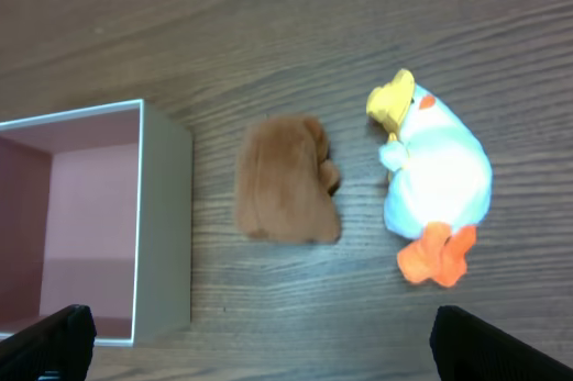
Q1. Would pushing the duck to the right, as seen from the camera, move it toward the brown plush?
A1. no

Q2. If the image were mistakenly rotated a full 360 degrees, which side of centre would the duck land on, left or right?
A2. right

